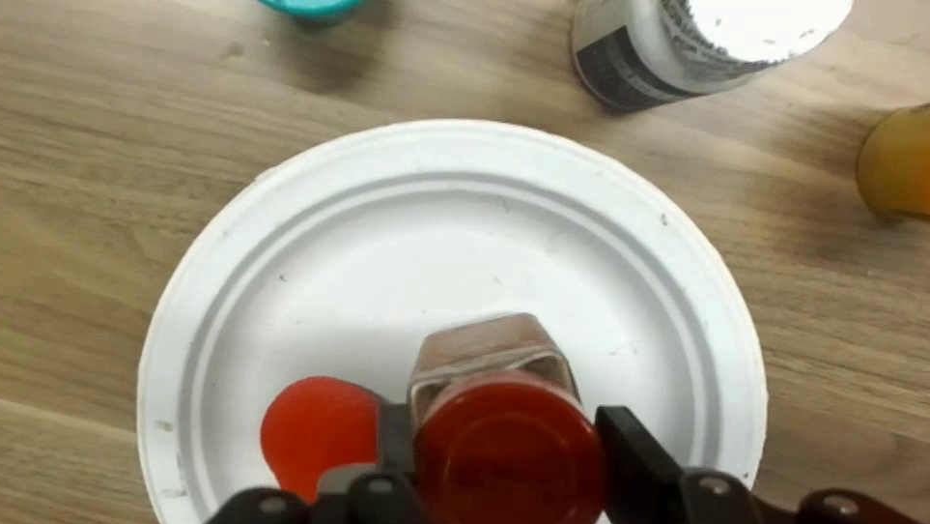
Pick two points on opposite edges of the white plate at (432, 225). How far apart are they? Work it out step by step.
Physical size: about 19.9 cm
Opposite edges: (144, 352), (735, 285)
Apparent size = sqrt((735 - 144)^2 + (352 - 285)^2) = 595 px
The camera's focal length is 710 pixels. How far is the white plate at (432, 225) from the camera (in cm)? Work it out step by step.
Depth = focal length * physical size / apparent size = 710 * 19.9 / 595 = 23.7 cm
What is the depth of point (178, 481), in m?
0.256
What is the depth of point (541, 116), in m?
0.241
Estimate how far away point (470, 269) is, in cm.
25.2
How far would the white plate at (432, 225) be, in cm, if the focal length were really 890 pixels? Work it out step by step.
Depth = focal length * physical size / apparent size = 890 * 19.9 / 595 = 29.8 cm
